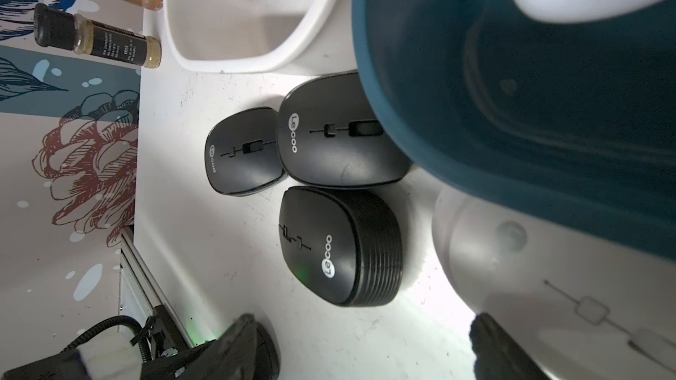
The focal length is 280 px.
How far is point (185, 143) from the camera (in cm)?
33.0
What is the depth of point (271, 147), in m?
0.193
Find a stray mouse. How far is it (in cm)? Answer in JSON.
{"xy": [340, 239], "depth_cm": 13.9}
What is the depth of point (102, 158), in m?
0.473
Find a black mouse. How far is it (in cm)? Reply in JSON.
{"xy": [338, 150], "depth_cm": 14.2}
